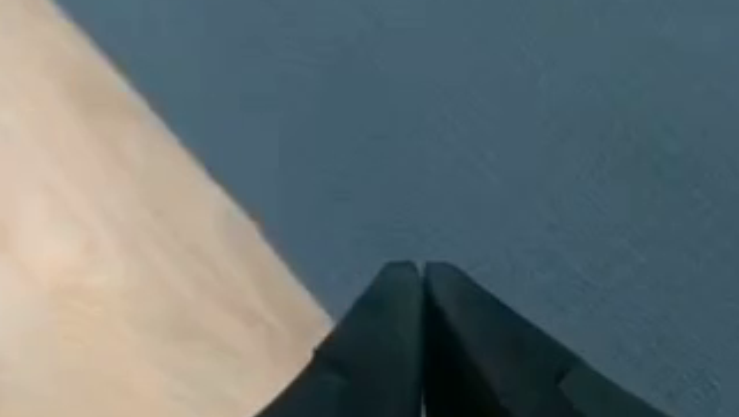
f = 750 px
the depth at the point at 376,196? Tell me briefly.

Estimated at 17.6 cm.

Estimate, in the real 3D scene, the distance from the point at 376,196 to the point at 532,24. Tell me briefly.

approx 5.2 cm

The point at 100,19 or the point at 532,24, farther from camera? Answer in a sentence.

The point at 100,19 is the farther one.

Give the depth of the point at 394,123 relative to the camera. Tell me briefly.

Approximately 17.1 cm.

